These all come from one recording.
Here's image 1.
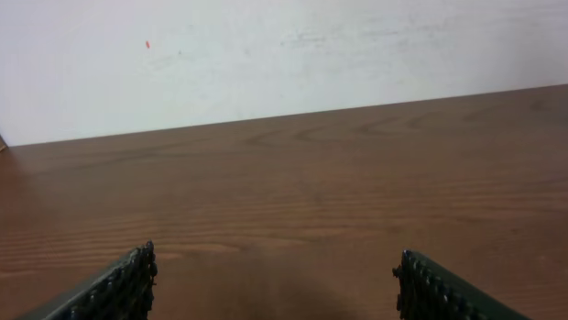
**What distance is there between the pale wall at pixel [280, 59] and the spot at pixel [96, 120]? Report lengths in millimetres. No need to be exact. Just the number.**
399

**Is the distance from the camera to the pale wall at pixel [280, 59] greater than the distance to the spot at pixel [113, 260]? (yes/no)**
yes

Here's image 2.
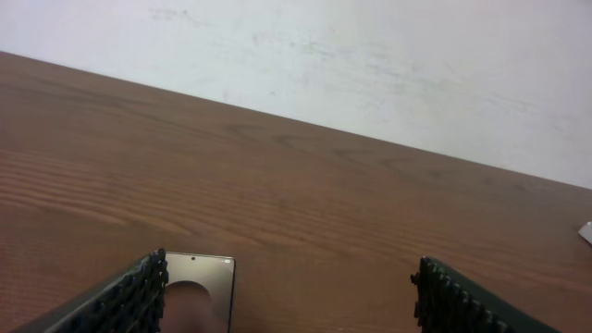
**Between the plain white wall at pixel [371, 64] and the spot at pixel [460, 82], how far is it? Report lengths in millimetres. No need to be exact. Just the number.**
195

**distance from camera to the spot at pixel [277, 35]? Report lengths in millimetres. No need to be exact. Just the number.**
524

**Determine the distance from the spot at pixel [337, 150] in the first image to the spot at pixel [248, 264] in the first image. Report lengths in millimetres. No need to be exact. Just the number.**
249

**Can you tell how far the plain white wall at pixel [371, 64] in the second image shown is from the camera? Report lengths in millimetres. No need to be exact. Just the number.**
569

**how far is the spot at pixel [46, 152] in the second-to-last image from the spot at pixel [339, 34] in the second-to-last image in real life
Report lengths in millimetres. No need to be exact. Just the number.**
613

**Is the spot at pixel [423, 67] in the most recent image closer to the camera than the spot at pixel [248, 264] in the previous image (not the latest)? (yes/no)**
no

